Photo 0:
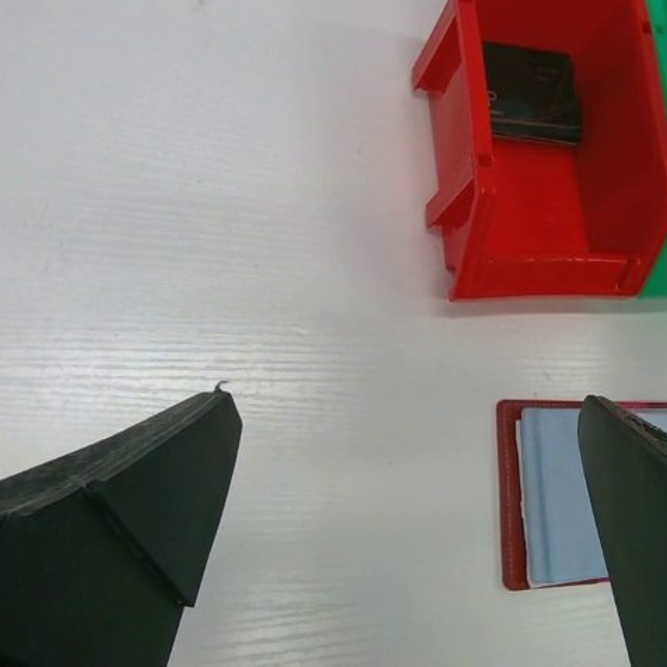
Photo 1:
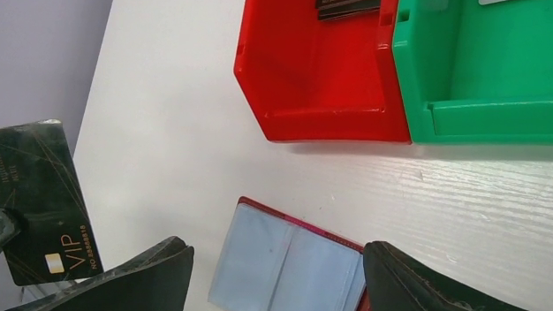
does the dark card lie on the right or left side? left
